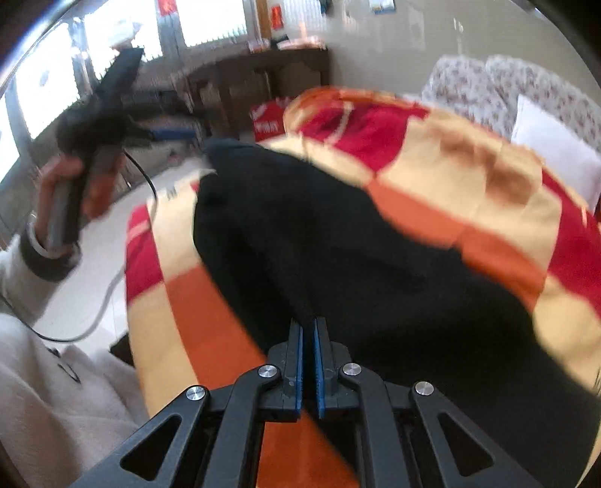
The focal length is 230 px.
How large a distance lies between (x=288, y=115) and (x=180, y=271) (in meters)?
0.56

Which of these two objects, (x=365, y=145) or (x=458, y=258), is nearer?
(x=458, y=258)

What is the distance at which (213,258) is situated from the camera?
211 mm

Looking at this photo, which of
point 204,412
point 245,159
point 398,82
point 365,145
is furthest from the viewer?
point 398,82

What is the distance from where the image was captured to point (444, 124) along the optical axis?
0.31m

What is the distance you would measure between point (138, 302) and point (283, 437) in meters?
0.19

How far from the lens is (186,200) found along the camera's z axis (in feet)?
0.98

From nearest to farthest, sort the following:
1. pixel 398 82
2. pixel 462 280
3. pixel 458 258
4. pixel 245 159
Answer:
1. pixel 462 280
2. pixel 458 258
3. pixel 245 159
4. pixel 398 82

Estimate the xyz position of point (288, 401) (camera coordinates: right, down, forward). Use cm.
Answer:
(-0.4, 4.4, 6.6)

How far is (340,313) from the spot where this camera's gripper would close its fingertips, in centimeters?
3.4

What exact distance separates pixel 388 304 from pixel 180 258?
0.21m

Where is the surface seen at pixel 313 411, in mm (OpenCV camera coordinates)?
(7, 90, 124)

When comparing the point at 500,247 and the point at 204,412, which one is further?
the point at 500,247

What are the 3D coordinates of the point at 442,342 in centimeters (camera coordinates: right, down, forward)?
(9.5, 5.1, 13.0)

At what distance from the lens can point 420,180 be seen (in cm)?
26.1

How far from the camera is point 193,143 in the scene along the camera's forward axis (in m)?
1.82

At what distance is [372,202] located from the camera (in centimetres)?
22.1

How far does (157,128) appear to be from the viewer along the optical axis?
20.9 cm

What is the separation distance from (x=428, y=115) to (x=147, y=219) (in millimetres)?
524

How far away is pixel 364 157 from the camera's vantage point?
310 millimetres

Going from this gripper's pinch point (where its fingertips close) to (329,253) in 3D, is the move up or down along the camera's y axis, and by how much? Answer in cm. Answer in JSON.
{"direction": "up", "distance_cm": 4.7}

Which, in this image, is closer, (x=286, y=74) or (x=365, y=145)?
(x=365, y=145)

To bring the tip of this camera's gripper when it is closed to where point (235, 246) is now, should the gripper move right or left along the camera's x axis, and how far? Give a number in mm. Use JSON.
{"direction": "left", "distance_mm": 61}

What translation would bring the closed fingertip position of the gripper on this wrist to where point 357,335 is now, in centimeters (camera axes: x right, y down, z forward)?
(3.4, 0.7, 1.1)

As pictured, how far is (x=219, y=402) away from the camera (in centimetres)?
6.4

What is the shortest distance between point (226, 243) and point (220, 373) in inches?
4.67

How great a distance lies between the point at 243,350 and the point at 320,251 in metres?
0.10
